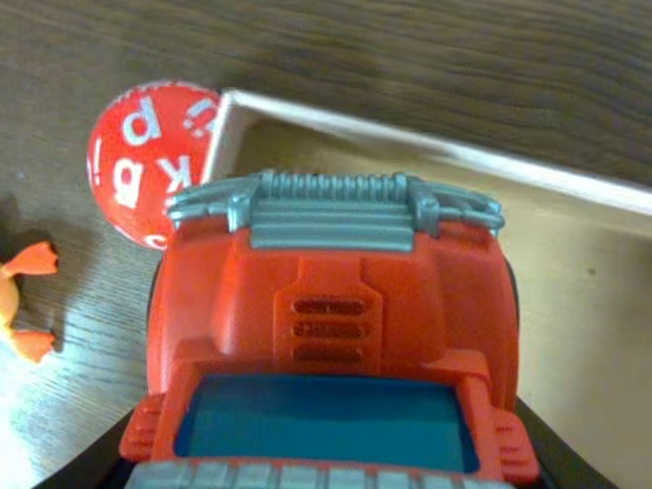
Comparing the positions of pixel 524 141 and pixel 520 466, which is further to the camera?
pixel 524 141

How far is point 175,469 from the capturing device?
0.175 feet

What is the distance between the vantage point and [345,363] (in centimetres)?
6.9

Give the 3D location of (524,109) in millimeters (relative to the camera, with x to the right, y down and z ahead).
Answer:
(79, -54, 178)

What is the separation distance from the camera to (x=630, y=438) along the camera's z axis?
0.185 metres

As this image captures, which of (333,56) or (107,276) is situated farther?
(107,276)

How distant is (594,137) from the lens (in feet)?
0.575

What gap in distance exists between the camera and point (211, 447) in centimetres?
6.0

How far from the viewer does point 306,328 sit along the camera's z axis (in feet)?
0.224

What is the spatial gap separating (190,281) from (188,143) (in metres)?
0.087

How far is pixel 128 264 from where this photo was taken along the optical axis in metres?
0.217

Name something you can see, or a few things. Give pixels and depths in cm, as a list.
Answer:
- red toy truck [328,326]: 6.8 cm

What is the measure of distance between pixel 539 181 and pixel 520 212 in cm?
1.4

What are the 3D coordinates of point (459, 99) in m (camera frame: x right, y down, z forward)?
(0.055, -0.059, 0.182)

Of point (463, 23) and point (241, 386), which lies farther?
point (463, 23)

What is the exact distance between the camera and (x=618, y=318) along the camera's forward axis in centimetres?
18.2

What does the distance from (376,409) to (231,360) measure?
0.077ft
